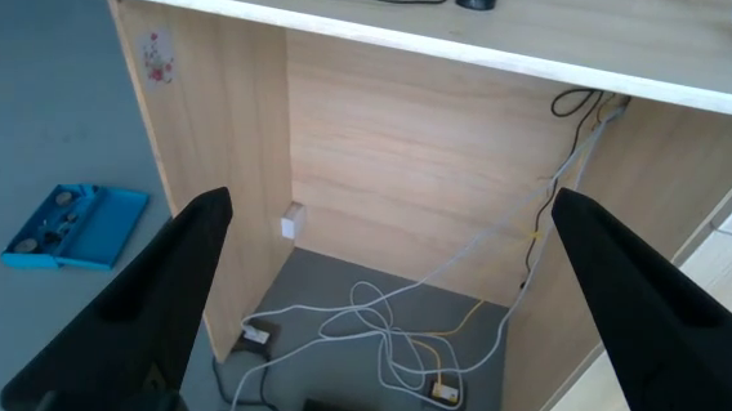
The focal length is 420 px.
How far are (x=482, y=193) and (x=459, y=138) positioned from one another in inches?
6.78

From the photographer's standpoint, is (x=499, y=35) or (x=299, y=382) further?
(x=299, y=382)

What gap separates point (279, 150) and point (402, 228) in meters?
0.425

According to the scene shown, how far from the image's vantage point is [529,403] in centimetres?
93.0

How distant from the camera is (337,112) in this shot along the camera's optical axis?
1.090 meters

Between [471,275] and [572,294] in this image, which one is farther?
[471,275]

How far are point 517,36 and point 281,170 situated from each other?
0.813 meters

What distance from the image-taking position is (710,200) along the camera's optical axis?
516 mm

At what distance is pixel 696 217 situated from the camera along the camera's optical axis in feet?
1.750

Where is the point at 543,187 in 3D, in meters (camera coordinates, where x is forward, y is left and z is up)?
(1.060, -0.444, 0.043)

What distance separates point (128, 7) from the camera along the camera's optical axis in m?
0.576

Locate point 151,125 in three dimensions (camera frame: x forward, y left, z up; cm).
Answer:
(68.0, 33.7, 12.5)

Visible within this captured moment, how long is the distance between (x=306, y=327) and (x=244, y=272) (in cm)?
26.1

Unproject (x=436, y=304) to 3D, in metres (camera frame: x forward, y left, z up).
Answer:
(1.327, -0.225, -0.312)

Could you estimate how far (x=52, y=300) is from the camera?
1222 mm

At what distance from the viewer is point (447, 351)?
122.4 centimetres

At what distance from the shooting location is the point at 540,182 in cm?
105.1

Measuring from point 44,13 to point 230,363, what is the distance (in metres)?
2.341

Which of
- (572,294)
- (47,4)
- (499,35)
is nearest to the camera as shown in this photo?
(499,35)

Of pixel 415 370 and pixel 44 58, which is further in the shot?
pixel 44 58

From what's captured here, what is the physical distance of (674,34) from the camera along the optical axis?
0.539m

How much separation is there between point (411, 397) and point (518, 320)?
365 millimetres

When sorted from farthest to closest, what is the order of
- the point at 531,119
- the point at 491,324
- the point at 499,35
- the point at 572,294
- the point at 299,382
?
the point at 491,324 → the point at 299,382 → the point at 531,119 → the point at 572,294 → the point at 499,35
